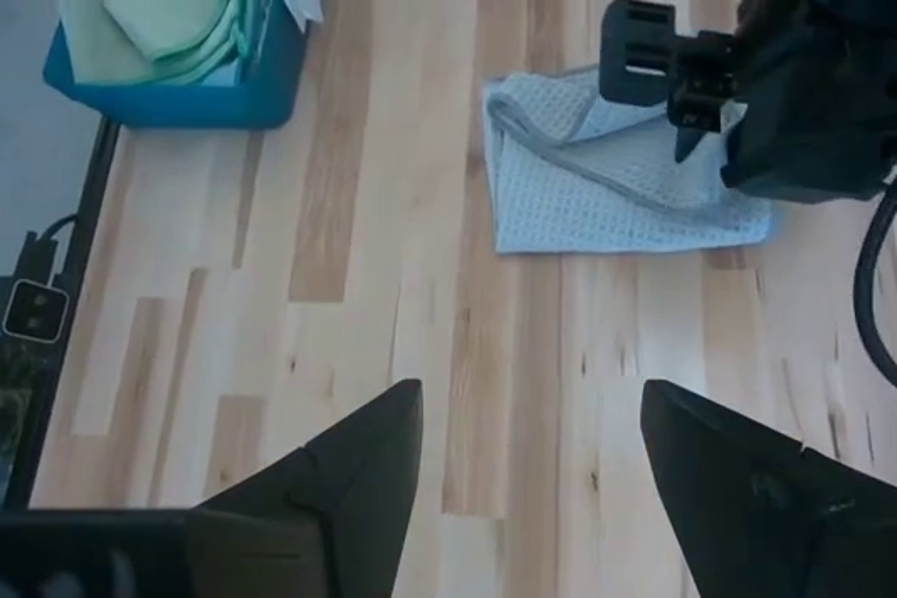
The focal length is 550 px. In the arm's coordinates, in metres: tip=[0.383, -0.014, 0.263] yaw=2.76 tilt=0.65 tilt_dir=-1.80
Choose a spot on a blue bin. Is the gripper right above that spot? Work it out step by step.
Blue bin: pixel (249, 106)
Spot straight below the gripper: (544, 444)
Error right in the picture ≈ -0.222 m
Error up in the picture ≈ 0.259 m
Picture right, in the arm's axes = (cos(yaw), sin(yaw)) = (cos(2.76), sin(2.76)) = (-0.928, 0.372)
Picture up, in the arm's axes = (-sin(yaw), cos(yaw)) = (-0.372, -0.928)
Move = error right × picture right + error up × picture up = -0.222 × (-0.928, 0.372) + 0.259 × (-0.372, -0.928) = (0.110, -0.323) m
Target = tip + move = (0.383, -0.014) + (0.110, -0.323) = (0.493, -0.337) m
Length of the move = √(0.110² + (-0.323)²) = 0.341 m
Lined up (within 0.02 m)? 0.341 ≥ 0.02, so no
